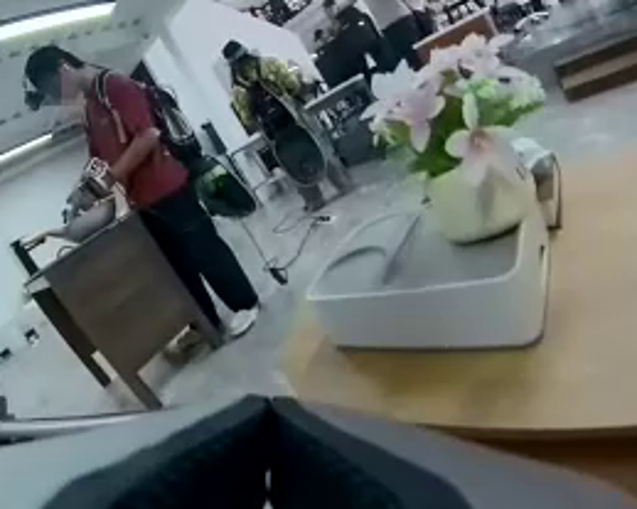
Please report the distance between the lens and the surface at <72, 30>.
Relative to the camera, the surface at <72, 30> sits at a depth of 3.01 m.

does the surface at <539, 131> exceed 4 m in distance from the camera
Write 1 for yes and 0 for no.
0

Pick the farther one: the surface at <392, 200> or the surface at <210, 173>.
Given the surface at <392, 200> and the surface at <210, 173>, the farther one from the lens is the surface at <392, 200>.

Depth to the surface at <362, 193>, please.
Along the camera's viewing axis, the surface at <362, 193> is 2.73 m out.

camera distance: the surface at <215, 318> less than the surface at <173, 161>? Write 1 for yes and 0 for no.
0

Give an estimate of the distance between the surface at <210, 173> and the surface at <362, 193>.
Measured in 3D, the distance from the surface at <210, 173> to the surface at <362, 193> is 1.38 m.

